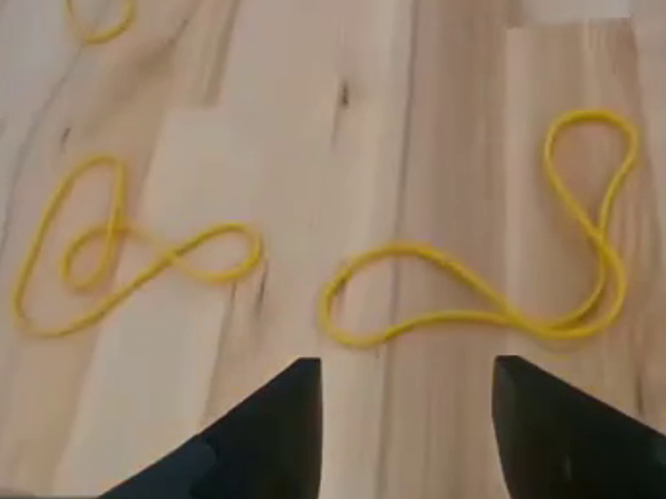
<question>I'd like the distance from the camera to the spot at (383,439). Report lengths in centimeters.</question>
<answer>~16.9 cm</answer>
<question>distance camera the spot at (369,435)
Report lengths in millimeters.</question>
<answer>~171 mm</answer>
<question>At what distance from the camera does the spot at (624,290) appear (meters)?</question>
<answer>~0.172 m</answer>
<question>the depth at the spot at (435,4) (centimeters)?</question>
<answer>~25.1 cm</answer>
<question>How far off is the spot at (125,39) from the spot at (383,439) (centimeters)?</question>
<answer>~21.5 cm</answer>
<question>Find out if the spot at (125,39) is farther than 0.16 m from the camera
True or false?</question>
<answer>true</answer>
